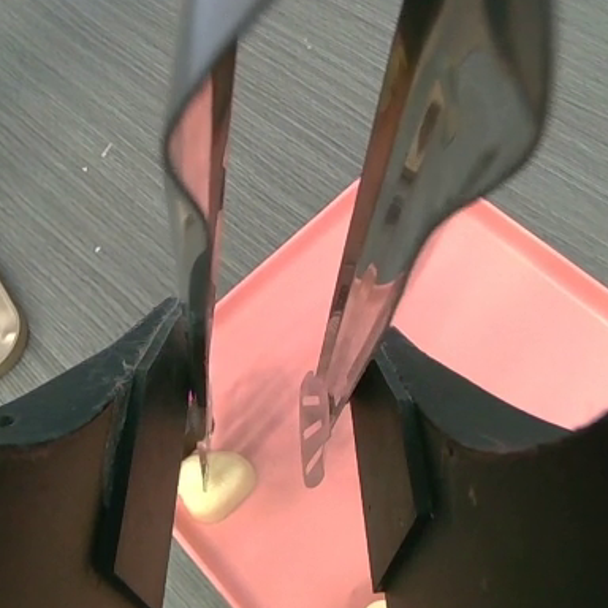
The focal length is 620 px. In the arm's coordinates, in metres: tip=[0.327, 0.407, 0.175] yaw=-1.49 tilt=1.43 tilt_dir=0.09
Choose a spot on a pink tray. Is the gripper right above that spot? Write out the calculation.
Pink tray: pixel (502, 309)
Spot straight below the gripper: (293, 460)
Offset right in the picture: about 0.104 m
Offset up in the picture: about 0.071 m
Picture right, in the arm's axes = (cos(yaw), sin(yaw)) = (cos(-1.49), sin(-1.49)) = (0.081, -0.997)
Picture up, in the arm's axes = (-sin(yaw), cos(yaw)) = (0.997, 0.081)
Move = offset right * picture right + offset up * picture up = 0.104 * (0.081, -0.997) + 0.071 * (0.997, 0.081) = (0.079, -0.098) m
New position = tip + move = (0.327, 0.407) + (0.079, -0.098) = (0.406, 0.309) m
Distance to move = sqrt(0.079^2 + (-0.098)^2) = 0.126 m
Lined up (within 0.02 m)? 0.126 >= 0.02, so no
